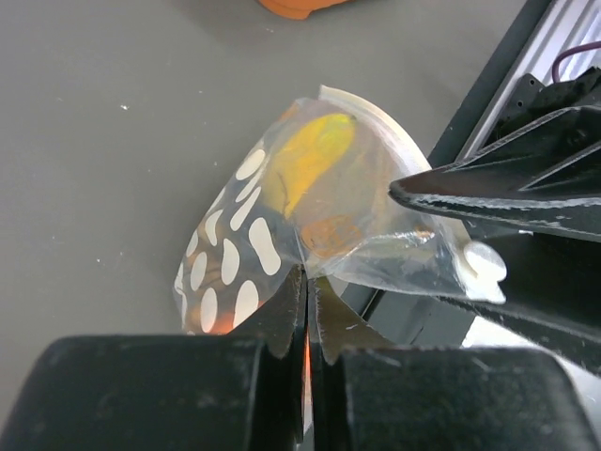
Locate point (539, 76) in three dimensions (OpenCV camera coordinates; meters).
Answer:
(0.323, -0.206, 0.501)

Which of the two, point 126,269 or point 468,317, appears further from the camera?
point 468,317

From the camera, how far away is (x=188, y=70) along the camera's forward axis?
1.281 ft

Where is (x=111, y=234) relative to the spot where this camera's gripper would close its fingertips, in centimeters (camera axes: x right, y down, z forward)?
(-19.1, -1.1, 20.9)

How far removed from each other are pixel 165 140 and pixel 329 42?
22.2cm

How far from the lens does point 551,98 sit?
1.237 feet

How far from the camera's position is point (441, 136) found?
463 mm

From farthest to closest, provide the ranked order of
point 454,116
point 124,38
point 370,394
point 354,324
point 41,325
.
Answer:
point 454,116, point 124,38, point 41,325, point 354,324, point 370,394

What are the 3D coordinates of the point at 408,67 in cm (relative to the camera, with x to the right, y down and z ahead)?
(13.0, -19.9, 45.6)

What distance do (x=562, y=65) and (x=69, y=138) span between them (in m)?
0.633

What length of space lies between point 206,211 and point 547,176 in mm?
321

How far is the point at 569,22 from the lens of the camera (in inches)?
20.59

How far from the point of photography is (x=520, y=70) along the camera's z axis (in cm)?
49.3

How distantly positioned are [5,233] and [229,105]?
247mm

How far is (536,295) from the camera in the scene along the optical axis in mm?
119

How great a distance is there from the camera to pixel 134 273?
360 millimetres

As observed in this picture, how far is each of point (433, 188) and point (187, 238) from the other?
0.304 meters

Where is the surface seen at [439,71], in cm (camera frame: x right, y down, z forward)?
(17.1, -19.7, 46.7)

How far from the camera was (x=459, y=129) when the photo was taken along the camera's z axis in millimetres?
471

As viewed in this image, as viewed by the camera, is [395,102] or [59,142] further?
[395,102]

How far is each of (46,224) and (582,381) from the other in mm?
631

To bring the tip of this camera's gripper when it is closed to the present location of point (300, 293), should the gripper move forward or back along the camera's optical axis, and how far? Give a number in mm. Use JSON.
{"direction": "back", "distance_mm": 39}

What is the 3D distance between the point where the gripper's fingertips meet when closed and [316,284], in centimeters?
2.9

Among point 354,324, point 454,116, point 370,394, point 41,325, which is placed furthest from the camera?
point 454,116

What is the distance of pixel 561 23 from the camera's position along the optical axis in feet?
1.701

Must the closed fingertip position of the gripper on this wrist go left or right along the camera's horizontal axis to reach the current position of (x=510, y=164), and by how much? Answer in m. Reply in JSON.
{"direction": "right", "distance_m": 0.074}
